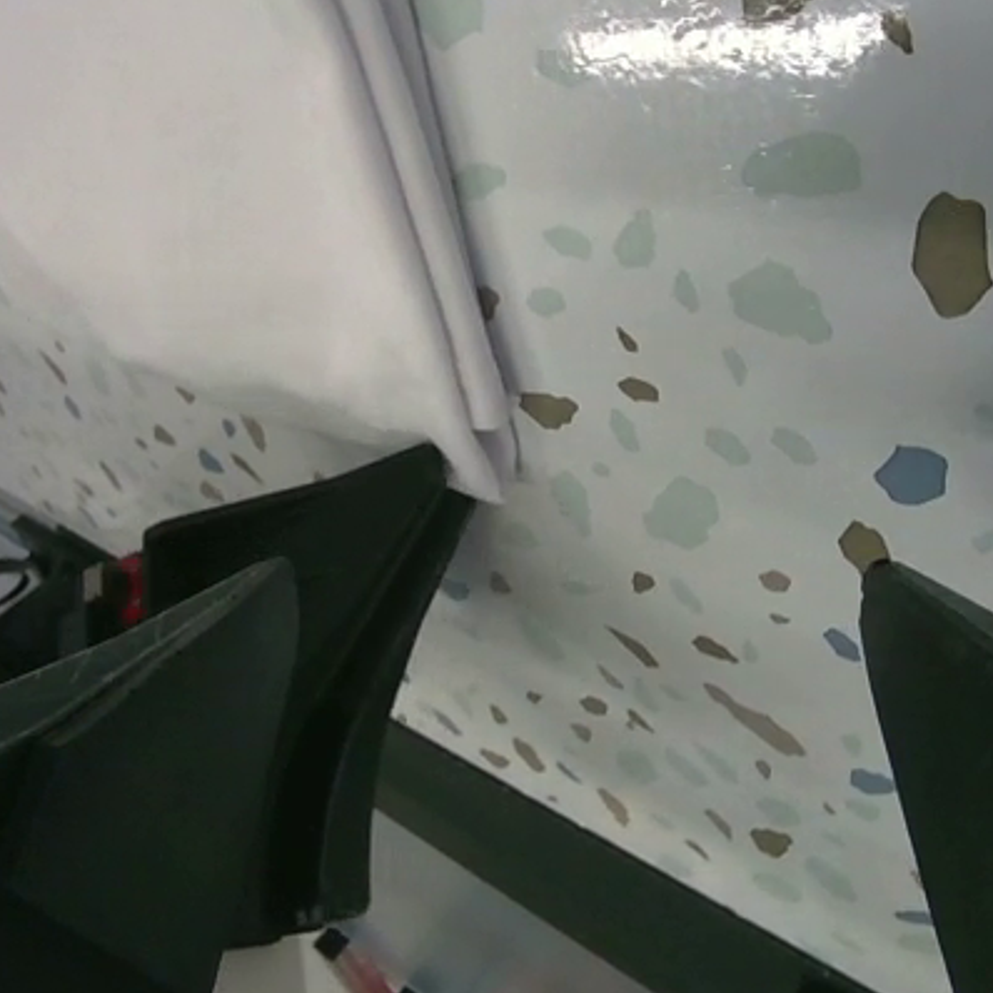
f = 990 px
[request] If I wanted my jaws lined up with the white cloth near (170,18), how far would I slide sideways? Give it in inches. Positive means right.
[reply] -3.6
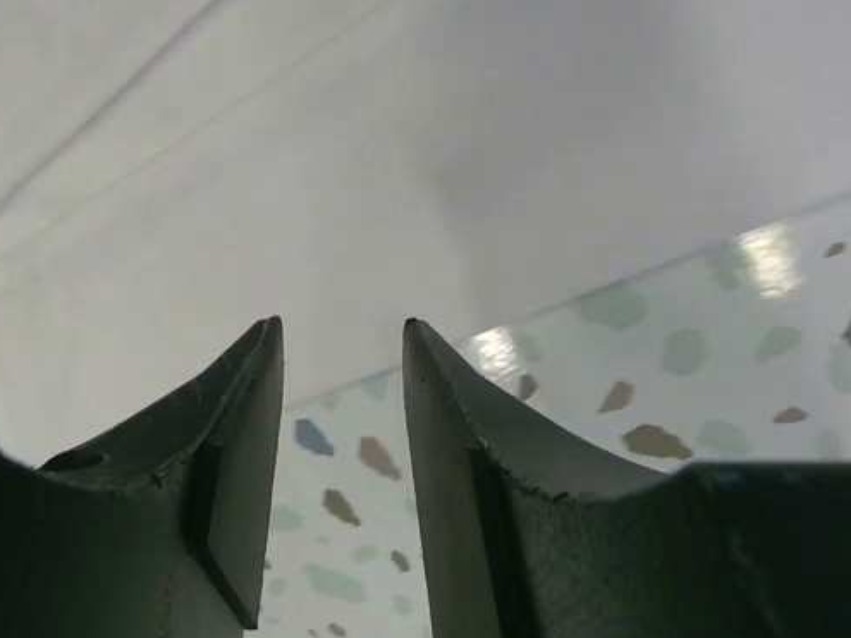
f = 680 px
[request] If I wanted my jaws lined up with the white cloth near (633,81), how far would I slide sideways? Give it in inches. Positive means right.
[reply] 3.1
